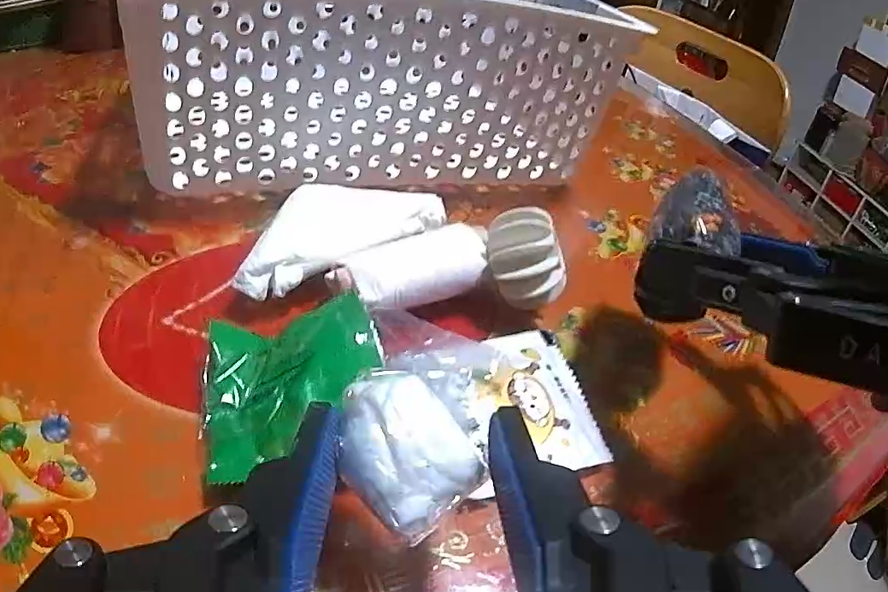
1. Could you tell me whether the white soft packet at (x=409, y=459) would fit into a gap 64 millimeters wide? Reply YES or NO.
YES
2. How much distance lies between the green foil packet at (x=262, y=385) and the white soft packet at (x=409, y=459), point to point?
Somewhere around 83 millimeters.
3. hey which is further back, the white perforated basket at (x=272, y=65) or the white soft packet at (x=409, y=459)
Looks like the white perforated basket.
